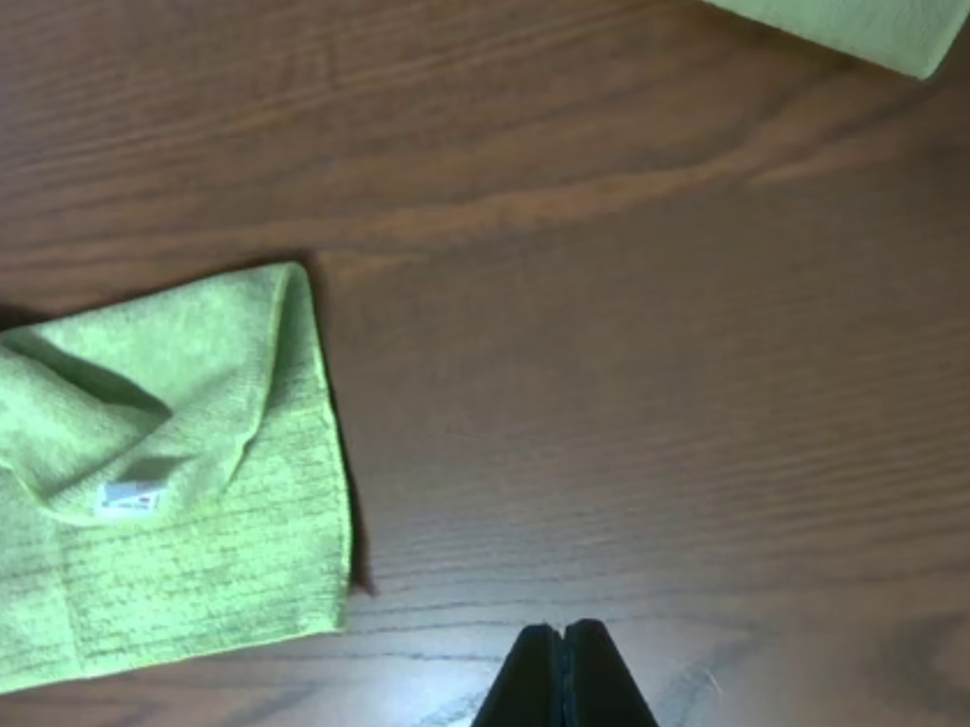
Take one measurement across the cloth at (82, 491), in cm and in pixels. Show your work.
True size ≈ 17.1 cm
Opposite edges: (78, 317), (87, 675)
Apparent size = √((87 - 78)² + (675 - 317)²) = 358 px
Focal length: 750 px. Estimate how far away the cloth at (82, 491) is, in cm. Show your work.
Distance from the camera = focal length · true size / apparent size = 750 · 17.1 / 358 = 35.8 cm
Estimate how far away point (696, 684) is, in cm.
30.5
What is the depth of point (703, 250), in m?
0.30
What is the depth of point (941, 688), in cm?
28.8
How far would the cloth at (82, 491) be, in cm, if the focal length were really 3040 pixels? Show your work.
Distance from the camera = focal length · true size / apparent size = 3040 · 17.1 / 358 = 145.2 cm
